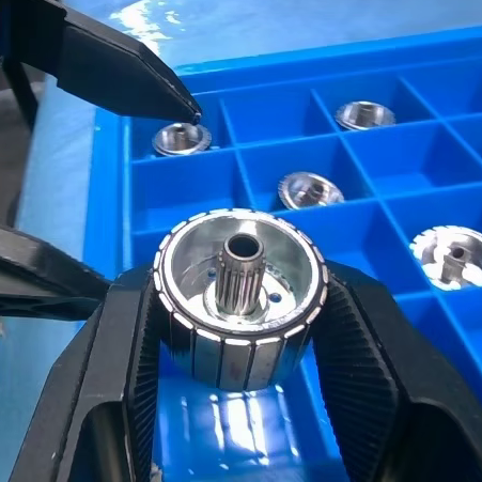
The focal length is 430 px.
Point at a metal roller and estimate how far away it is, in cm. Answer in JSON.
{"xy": [241, 279], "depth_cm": 8.0}
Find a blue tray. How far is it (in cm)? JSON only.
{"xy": [286, 119], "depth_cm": 26.4}
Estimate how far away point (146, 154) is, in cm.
25.2
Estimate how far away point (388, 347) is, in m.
0.065
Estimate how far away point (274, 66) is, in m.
0.243
